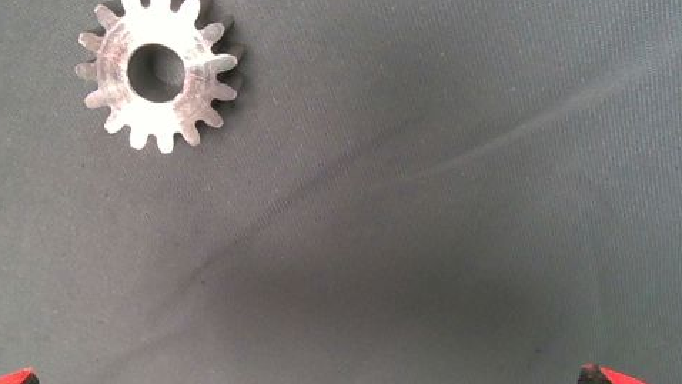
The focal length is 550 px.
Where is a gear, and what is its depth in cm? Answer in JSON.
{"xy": [151, 26], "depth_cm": 13.2}
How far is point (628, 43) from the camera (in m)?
0.15
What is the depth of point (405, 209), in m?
0.18
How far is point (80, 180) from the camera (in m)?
0.18
